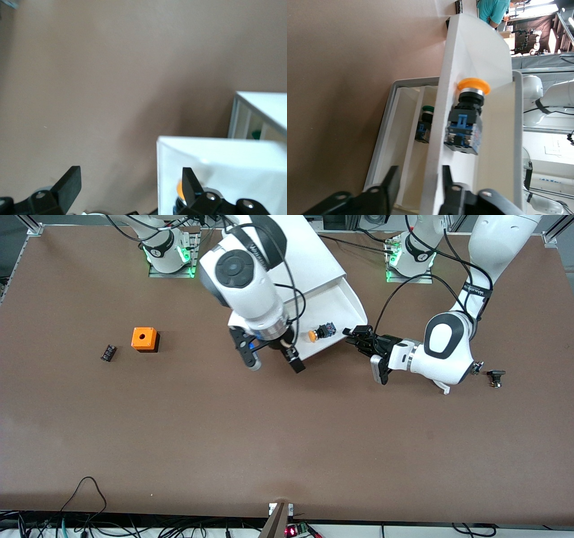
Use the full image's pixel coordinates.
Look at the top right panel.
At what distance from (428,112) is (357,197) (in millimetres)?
271

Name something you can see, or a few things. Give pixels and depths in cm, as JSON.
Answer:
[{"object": "green-capped button", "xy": [424, 123], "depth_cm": 36.4}]

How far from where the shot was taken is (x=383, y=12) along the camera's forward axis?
15.48 inches

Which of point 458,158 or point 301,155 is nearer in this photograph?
point 458,158

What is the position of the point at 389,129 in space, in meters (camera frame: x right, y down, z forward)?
(-0.096, 0.045, 0.395)

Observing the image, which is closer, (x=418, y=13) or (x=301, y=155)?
(x=301, y=155)

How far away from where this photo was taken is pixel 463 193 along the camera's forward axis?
0.366 ft

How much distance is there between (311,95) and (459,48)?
22.8 centimetres

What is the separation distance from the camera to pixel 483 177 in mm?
288

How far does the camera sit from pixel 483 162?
0.296 m

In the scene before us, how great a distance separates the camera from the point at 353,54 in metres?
0.326

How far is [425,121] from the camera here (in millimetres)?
372

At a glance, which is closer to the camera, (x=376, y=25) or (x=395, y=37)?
(x=376, y=25)

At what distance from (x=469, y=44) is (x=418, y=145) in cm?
23.0

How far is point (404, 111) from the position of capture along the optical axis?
41.8 centimetres

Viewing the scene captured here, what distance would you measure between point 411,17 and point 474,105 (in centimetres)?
41.8

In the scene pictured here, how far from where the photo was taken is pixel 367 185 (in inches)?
13.89

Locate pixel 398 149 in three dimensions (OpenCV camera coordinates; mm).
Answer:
(-76, 92, 395)
